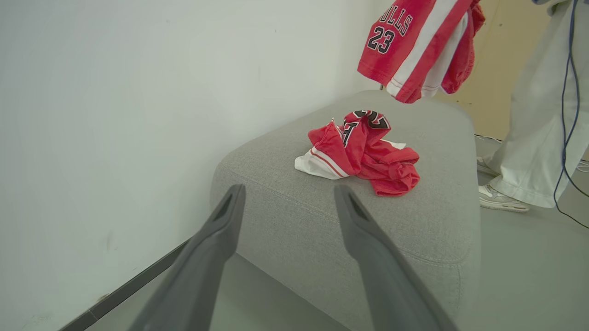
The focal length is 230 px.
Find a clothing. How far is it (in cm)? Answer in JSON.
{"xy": [350, 152], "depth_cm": 38.2}
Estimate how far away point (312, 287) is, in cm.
41.3
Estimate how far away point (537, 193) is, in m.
0.766
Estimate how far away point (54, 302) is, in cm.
41.0
